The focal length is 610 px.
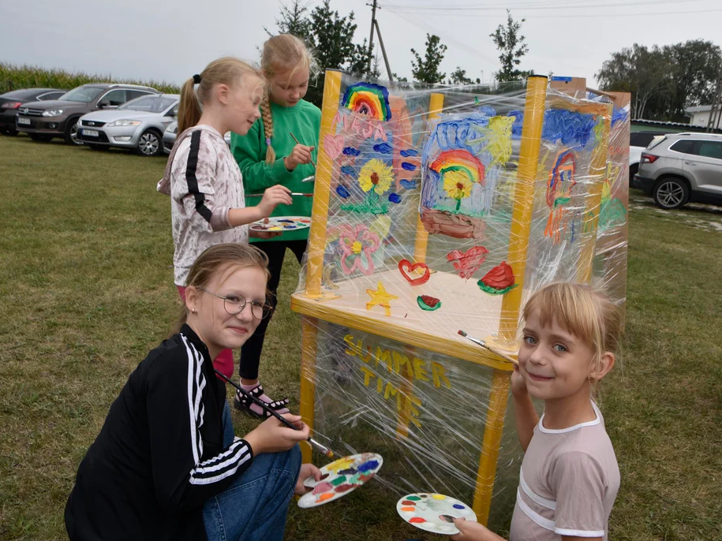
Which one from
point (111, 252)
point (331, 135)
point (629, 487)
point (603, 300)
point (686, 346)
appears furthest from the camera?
point (111, 252)

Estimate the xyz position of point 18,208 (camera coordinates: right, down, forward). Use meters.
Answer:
(-3.28, -0.60, 5.95)

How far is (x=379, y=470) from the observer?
83.7 inches

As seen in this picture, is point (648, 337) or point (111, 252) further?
point (111, 252)

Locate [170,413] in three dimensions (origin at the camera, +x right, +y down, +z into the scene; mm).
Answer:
(-380, 285, 1225)

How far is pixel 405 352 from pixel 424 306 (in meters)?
0.16

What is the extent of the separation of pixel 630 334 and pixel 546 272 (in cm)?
243

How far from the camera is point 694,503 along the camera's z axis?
2204 millimetres

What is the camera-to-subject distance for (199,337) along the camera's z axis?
142 centimetres

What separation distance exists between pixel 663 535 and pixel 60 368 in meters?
2.59

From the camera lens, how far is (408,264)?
6.24 ft

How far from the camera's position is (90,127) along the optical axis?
36.7 feet

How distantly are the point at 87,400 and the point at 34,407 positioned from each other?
0.19 metres

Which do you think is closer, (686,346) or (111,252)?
(686,346)

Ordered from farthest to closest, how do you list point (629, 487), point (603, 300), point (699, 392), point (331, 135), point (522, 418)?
point (699, 392)
point (629, 487)
point (331, 135)
point (522, 418)
point (603, 300)

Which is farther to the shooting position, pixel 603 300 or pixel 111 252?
pixel 111 252

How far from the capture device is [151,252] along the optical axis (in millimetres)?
4866

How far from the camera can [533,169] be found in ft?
5.07

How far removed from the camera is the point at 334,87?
6.05ft

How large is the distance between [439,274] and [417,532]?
0.86 metres

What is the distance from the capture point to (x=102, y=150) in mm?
11810

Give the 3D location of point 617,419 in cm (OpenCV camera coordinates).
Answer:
(119, 69, 276)

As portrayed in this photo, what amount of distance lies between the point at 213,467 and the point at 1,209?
5.59m
